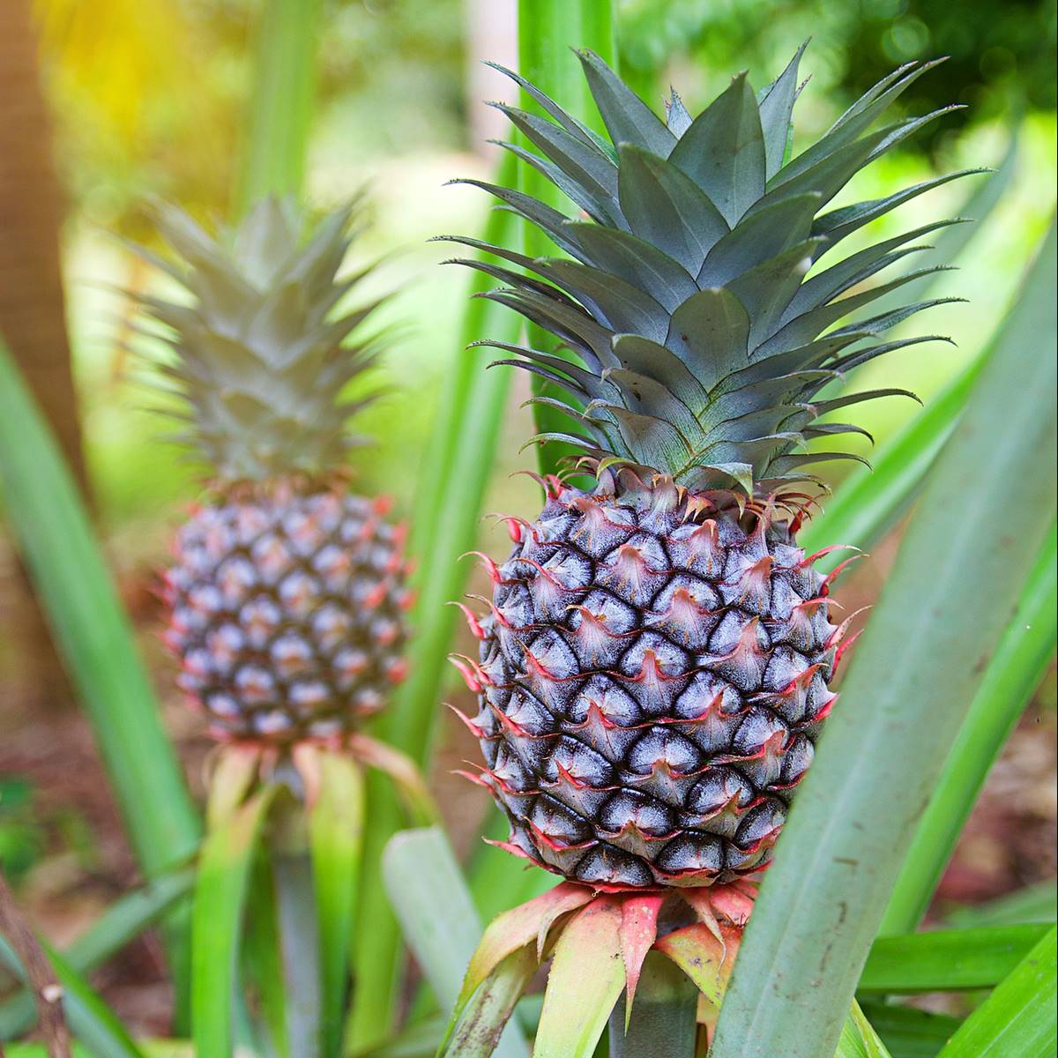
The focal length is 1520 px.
The pineapple crown at (704, 274) and the pineapple leaf at (726, 150): distance, in cm? 5 cm
Would the pineapple crown at (704, 274) be more than 30 cm from the camera in this shot? (yes/no) Yes
Length of the straight line joining the point at (617, 793) and the point at (711, 249), in cm? 20 cm
Okay, the point at (555, 63) versus the point at (711, 249): which one's closer to the camera? The point at (711, 249)
How far does the pineapple leaf at (726, 150) lie from the point of view of this shot, in cm? 54 cm
